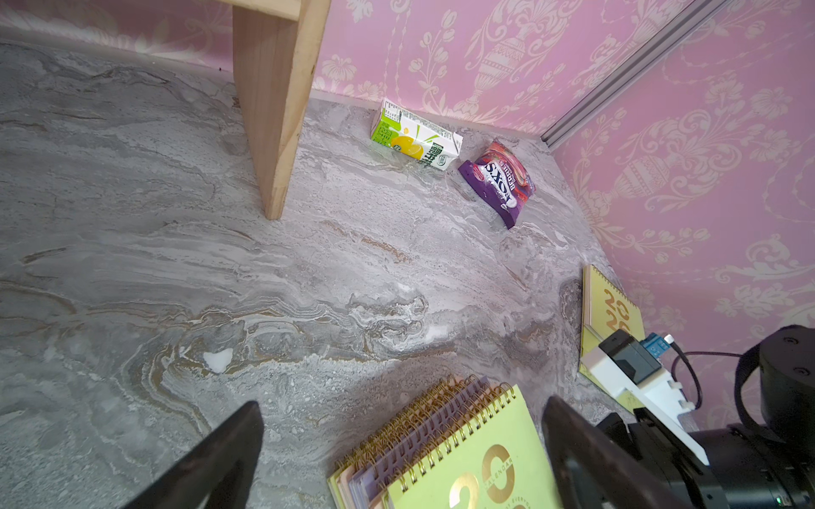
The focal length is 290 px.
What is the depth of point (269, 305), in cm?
27.6
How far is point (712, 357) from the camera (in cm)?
56.5
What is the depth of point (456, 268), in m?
0.409
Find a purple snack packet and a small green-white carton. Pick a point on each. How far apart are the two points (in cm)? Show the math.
Purple snack packet: at (496, 175), depth: about 48.5 cm
Small green-white carton: at (403, 131), depth: about 41.3 cm
Offset across the image: about 16.4 cm
Depth offset = 48.5 - 41.3 = 7.2 cm
Total distance = sqrt(offset across the image^2 + depth offset^2) = sqrt(16.4^2 + 7.2^2) = 17.9 cm
